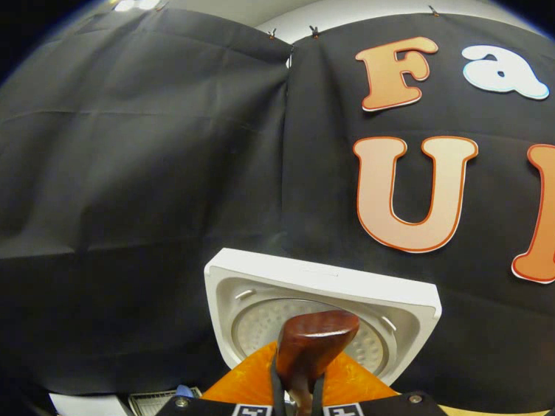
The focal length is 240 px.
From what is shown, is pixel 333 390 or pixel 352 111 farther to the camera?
pixel 352 111

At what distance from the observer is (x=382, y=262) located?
547mm

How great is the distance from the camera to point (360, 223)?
61.9 cm

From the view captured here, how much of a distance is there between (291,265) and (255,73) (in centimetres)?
96.5

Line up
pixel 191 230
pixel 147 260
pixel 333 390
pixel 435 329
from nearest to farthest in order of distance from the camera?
pixel 333 390
pixel 435 329
pixel 147 260
pixel 191 230

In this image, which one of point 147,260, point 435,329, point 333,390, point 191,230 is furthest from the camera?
point 191,230

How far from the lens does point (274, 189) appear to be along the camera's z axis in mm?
930

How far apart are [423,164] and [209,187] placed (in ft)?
2.035

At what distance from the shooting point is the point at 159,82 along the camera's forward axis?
568 millimetres

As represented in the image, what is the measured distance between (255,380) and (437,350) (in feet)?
1.891

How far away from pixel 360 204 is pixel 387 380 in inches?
20.22

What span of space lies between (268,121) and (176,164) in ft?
1.432

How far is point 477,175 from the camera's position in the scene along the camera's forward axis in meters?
0.367

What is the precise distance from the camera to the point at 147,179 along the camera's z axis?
0.585 metres

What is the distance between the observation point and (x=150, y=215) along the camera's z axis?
1.984 feet

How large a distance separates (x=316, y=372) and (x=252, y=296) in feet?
0.431

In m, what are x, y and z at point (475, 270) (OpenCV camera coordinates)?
(0.416, 0.134, 0.350)

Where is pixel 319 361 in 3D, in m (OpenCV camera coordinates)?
(0.016, 0.071, 0.076)

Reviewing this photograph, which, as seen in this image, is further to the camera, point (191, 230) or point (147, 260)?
point (191, 230)

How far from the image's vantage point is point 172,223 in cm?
65.2

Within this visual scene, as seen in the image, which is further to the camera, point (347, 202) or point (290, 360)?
point (347, 202)

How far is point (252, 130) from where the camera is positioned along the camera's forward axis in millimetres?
839

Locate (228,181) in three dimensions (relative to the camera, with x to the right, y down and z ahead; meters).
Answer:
(-0.166, -0.102, 0.784)
